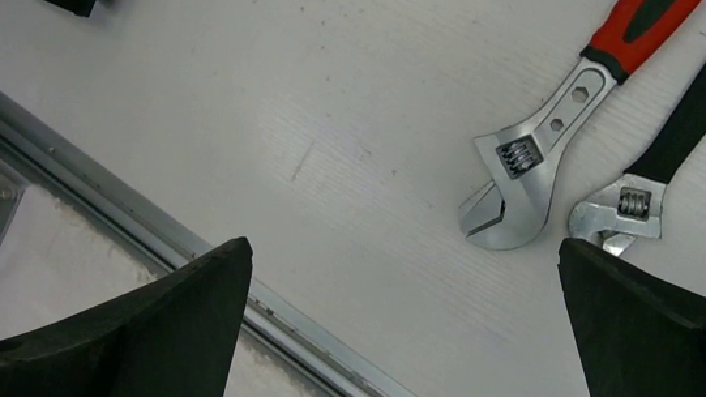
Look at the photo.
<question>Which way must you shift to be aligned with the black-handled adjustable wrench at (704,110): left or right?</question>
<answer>right</answer>
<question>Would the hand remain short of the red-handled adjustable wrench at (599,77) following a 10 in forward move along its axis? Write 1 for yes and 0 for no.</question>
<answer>0</answer>
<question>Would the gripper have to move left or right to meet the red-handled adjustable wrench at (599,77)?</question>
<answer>right</answer>
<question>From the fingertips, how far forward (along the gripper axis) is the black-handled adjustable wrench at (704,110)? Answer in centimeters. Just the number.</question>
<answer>12</answer>
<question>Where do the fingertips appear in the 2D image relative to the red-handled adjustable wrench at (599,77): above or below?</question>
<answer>below</answer>
